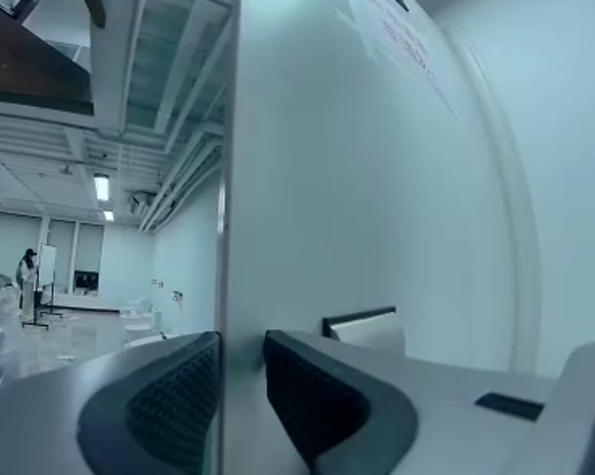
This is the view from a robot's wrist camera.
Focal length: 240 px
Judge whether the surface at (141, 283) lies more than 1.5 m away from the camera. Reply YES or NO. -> YES
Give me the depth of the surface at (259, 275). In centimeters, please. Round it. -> 11 cm
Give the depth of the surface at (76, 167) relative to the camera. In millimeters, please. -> 2115 mm
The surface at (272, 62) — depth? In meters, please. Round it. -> 0.13 m
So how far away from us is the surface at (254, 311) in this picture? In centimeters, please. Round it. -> 10 cm
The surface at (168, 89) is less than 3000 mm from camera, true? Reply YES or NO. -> YES
